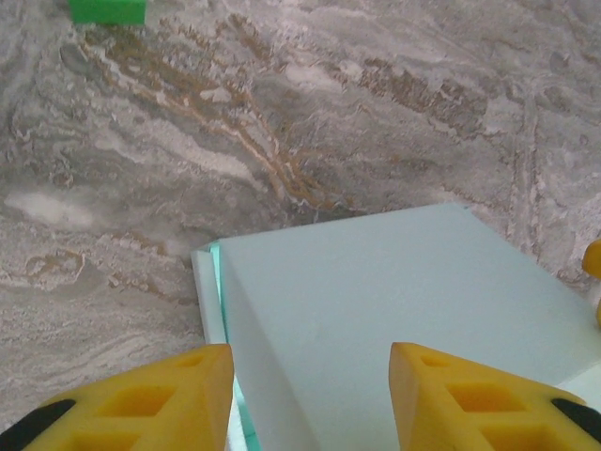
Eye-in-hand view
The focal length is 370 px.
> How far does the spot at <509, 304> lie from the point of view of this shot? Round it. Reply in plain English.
Looks like 15 centimetres.
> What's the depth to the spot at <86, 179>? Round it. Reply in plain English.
I'd estimate 17 centimetres.
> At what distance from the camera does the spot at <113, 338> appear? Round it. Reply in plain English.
It's roughly 17 centimetres from the lens.
